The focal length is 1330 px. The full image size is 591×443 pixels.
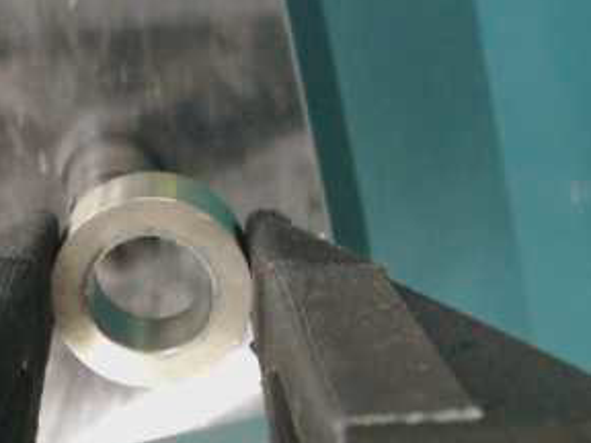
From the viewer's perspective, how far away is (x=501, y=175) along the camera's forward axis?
0.882 feet

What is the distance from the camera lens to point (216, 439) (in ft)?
0.890

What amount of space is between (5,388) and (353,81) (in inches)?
5.87

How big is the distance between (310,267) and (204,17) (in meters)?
0.109

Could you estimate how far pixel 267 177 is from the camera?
23.6 centimetres

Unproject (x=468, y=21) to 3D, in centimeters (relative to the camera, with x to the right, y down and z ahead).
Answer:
(3.3, -3.9, 26.1)

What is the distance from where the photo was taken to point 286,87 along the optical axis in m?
0.234

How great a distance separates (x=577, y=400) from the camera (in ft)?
0.313

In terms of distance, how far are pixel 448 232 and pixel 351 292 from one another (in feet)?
0.497

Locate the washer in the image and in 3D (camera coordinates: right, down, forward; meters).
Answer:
(152, 275), at (-0.025, 0.010, 0.236)

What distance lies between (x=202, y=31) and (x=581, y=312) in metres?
0.102

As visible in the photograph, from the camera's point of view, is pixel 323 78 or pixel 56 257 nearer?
pixel 56 257

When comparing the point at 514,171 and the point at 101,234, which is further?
the point at 514,171

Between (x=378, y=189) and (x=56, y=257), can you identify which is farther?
(x=378, y=189)

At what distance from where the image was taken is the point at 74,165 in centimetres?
22.1

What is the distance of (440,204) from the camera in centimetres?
26.8

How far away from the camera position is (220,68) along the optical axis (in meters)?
0.231

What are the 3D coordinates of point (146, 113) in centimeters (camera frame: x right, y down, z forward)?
(-2.6, -1.9, 23.1)
